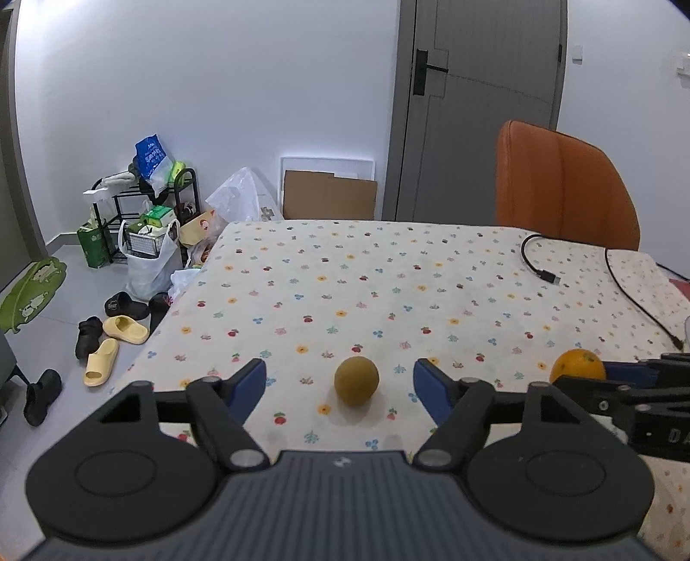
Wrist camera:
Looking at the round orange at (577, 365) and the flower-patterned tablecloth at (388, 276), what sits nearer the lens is the round orange.
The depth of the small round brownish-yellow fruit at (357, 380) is 0.173 m.
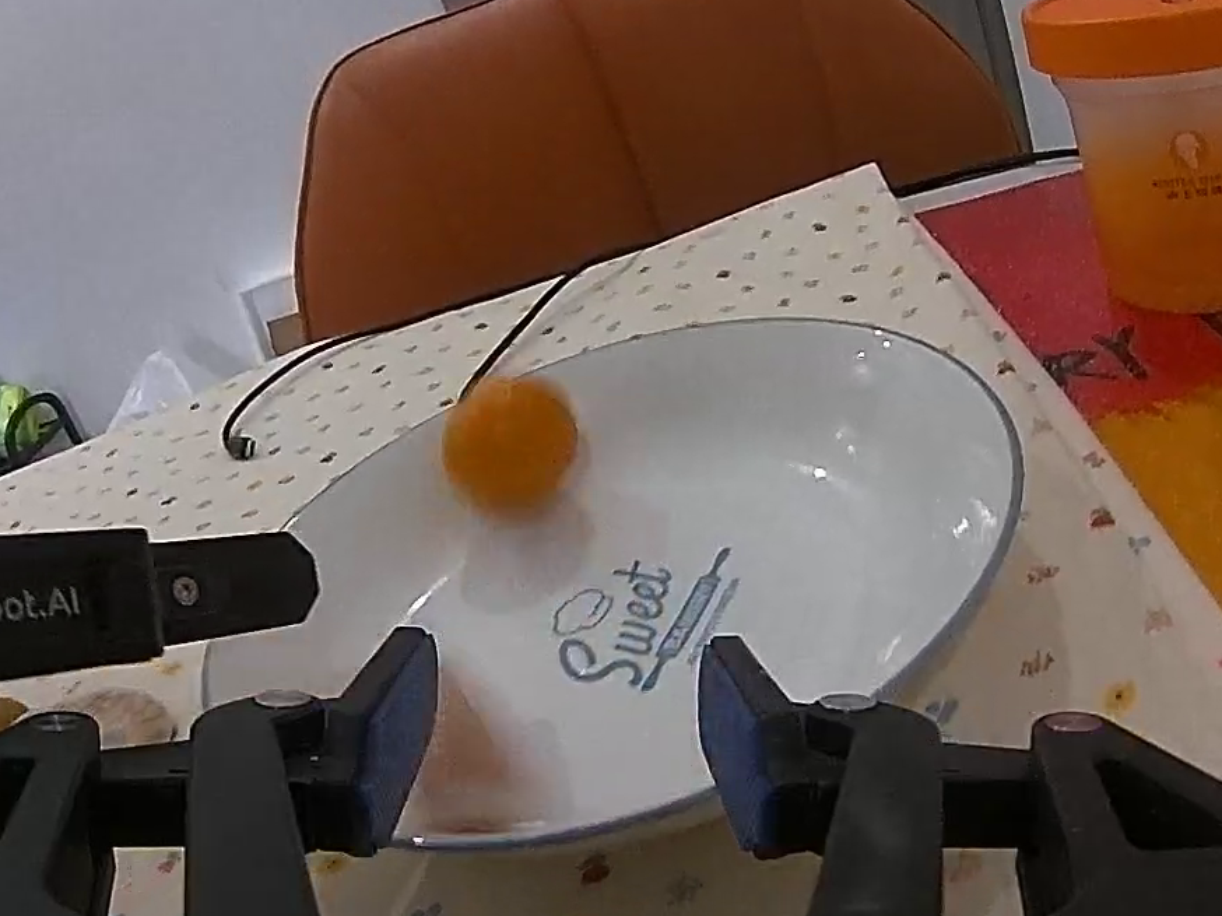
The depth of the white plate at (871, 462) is 0.271 m.
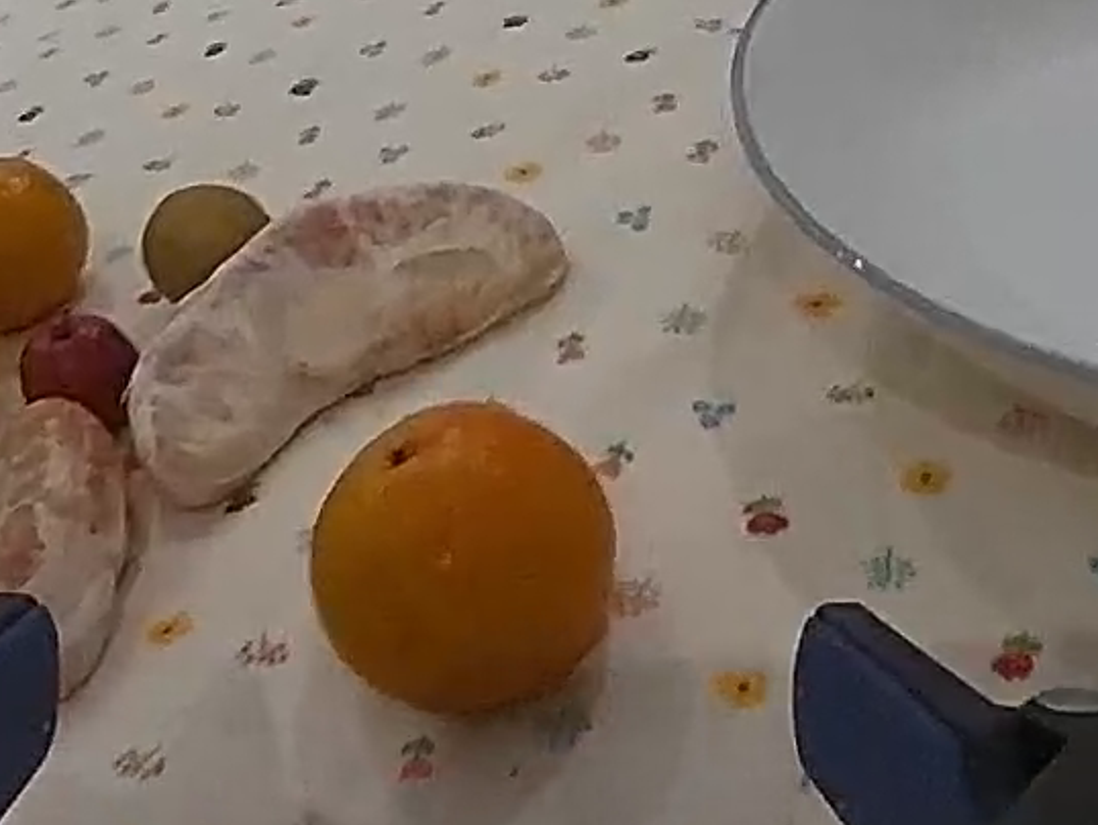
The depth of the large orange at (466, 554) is 0.194 m.
